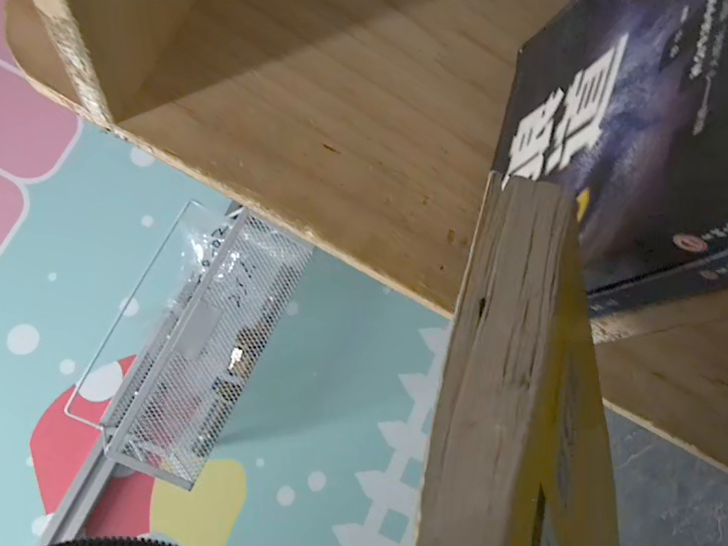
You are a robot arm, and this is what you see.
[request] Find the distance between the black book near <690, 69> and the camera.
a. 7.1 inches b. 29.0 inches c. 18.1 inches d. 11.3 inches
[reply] a
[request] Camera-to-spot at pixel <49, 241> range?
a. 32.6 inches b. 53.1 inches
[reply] a
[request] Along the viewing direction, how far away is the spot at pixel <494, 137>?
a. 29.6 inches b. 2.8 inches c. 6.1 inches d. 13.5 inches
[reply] d
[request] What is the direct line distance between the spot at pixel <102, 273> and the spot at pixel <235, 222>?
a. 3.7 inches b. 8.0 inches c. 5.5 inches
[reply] b
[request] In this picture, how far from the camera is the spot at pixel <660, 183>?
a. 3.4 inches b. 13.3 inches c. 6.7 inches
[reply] c
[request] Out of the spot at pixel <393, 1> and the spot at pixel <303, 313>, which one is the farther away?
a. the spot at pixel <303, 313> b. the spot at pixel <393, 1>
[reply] a
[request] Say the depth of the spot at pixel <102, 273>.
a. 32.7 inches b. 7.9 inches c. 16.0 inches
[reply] a
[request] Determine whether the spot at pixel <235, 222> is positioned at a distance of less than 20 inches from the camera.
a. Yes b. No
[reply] b
